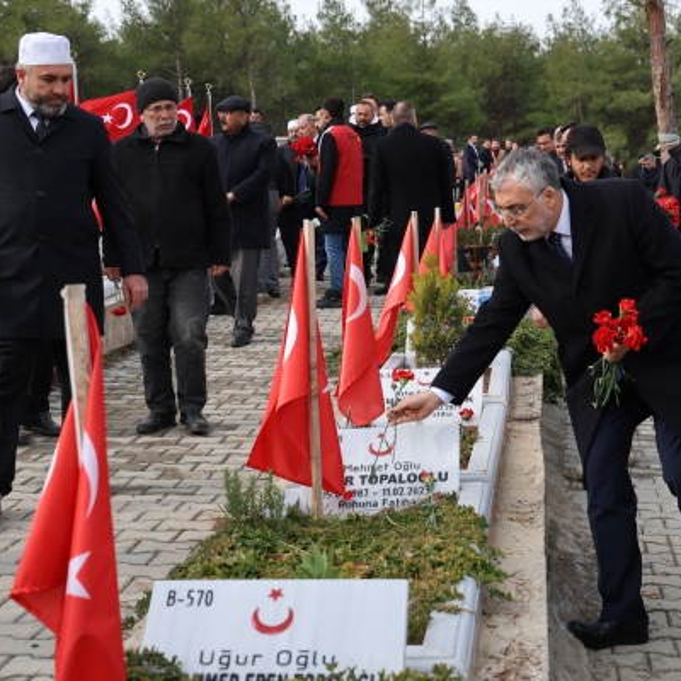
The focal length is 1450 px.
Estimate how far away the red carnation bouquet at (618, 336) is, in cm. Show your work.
Edge pixels: (626, 297), (617, 404)
Physical size ~ 37.5 cm
Size in pixels = sqrt((626 - 617)**2 + (404 - 297)**2) = 107 px
Depth = focal length * physical size / size in pixels = 1450 * 37.5 / 107 = 508.2 cm
